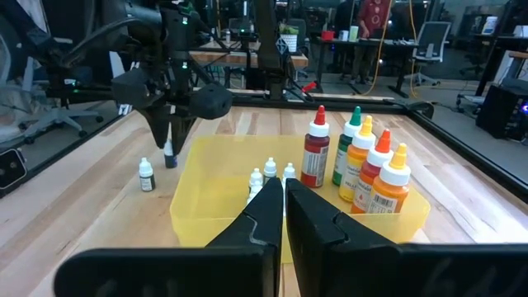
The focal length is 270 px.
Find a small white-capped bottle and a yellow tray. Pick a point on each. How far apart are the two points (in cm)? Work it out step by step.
Small white-capped bottle: pixel (147, 181), depth: about 37.1 cm
Yellow tray: pixel (208, 205), depth: about 35.6 cm
Gap across the image: about 9.2 cm
Depth gap = 37.1 - 35.6 = 1.5 cm
Total distance = sqrt(gap across the image^2 + depth gap^2) = sqrt(9.2^2 + 1.5^2) = 9.3 cm
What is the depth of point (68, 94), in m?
0.758
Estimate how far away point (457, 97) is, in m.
4.092
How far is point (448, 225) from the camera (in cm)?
33.7
